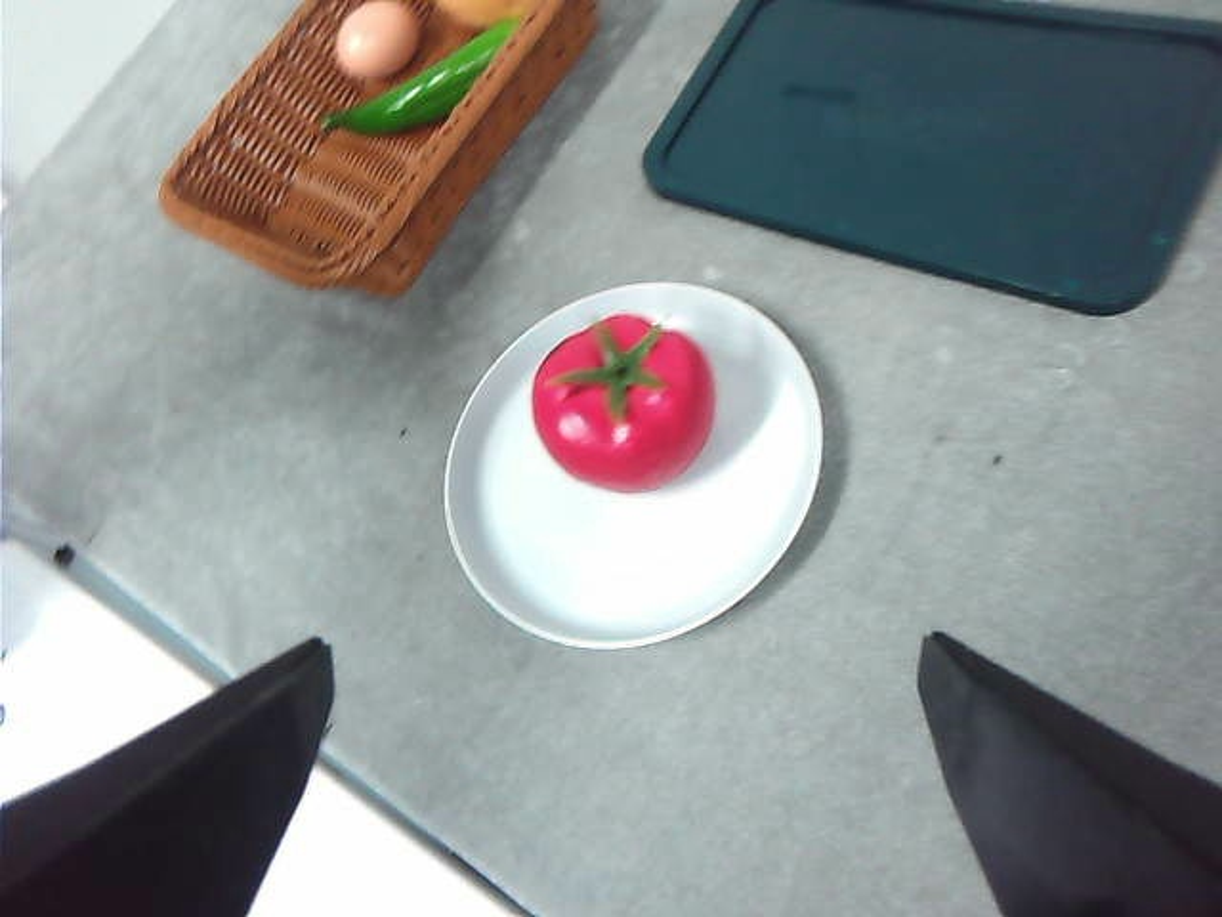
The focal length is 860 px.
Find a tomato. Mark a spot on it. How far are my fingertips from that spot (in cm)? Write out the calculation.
Where the fingertips would meet: pixel (633, 662), depth ~ 12.3 cm
Tomato: pixel (621, 396), depth ~ 35.9 cm
Forward = object depth - fingertip depth = 35.9 - 12.3 = 23.6 cm
Right of the fingertips ~ -0.3 cm
Down from the fingertips ~ -5.4 cm
Total distance = sqrt(forward**2 + right**2 + down**2) = sqrt(23.6**2 + (-0.3)**2 + (-5.4)**2) = 24.2 cm
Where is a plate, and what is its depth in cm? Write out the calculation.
Location: (592, 568)
Opposite edges: (493, 606), (773, 325)
Apparent size = sqrt((773 - 493)**2 + (606 - 325)**2) = 397 px
Physical size ~ 18.6 cm
Depth = focal length * physical size / apparent size = 860 * 18.6 / 397 = 40.3 cm
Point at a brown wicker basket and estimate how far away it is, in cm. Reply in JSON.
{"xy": [333, 209], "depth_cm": 55.7}
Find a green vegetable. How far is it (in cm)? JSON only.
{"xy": [426, 100], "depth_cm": 52.8}
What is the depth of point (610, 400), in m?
0.359
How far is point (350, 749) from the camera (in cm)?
40.7
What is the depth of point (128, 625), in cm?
48.7
